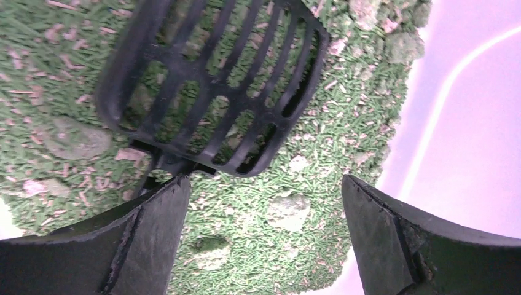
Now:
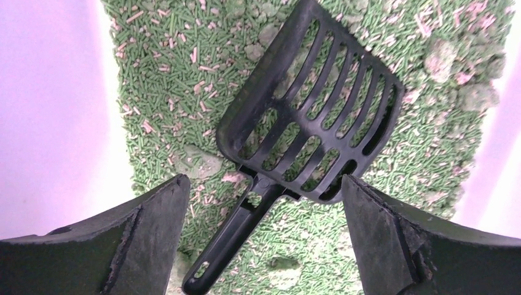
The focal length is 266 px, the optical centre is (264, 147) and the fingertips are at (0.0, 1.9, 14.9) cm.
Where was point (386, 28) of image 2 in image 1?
out of view
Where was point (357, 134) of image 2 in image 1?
[277, 92]
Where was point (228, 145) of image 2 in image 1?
[104, 114]
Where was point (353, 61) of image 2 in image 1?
[267, 1]
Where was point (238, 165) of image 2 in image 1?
[129, 139]
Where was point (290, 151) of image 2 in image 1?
[190, 117]
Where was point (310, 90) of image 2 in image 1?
[209, 36]
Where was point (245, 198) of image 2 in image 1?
[149, 177]
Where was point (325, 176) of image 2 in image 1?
[241, 144]
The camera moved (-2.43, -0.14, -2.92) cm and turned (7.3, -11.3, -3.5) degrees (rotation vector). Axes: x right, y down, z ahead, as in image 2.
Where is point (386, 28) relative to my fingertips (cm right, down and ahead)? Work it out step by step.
In image 1: out of view, so can't triangulate
Depth by eye: about 16.1 cm
Right of the camera: about 7.5 cm
Down from the camera: about -7.3 cm
From the fingertips = (right, down, depth) - fingertips = (7.5, -7.3, 16.1) - (0.0, 1.9, 14.9) = (7.5, -9.2, 1.2) cm
Is that point where the fingertips would close? no
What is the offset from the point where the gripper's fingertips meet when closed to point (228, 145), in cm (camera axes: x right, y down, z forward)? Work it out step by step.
In image 1: (104, 114)
Lens distortion: small
With the camera's turn undone = (104, 114) rotated by (-7.3, 11.3, 3.5) degrees = (171, 142)
Parallax in x = 171 - 228 = -57 px
Pixels from centre = 171 - 264 = -93 px
Depth = (focal length * move right - pixels from centre * move ahead) / parallax = (266 * (-2.43) - (-93) * (-2.92)) / (-57) = (-646.38 - 271.56) / (-57) = -917.94 / (-57) = 16.1 cm
Right of the camera = (x - centre x) * depth / focal length = (228 - 264) * 16.1 / 266 = -2.2 cm
Down from the camera = (y - centre y) * depth / focal length = (145 - 147) * 16.1 / 266 = -0.1 cm
From the fingertips = (right, down, depth) - fingertips = (-2.2, -0.1, 16.1) - (0.0, 1.9, 14.9) = (-2.2, -2.0, 1.2) cm
Is that point where the fingertips would close? no
